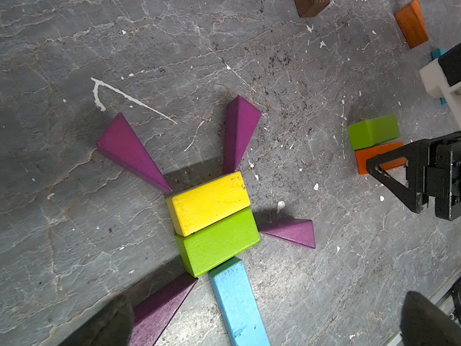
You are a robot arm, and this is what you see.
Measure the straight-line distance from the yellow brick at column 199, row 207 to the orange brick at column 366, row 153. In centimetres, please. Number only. 21.8
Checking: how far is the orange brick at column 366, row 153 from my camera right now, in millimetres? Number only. 333
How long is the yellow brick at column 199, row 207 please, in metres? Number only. 0.061
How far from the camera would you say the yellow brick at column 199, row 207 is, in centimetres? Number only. 20.9
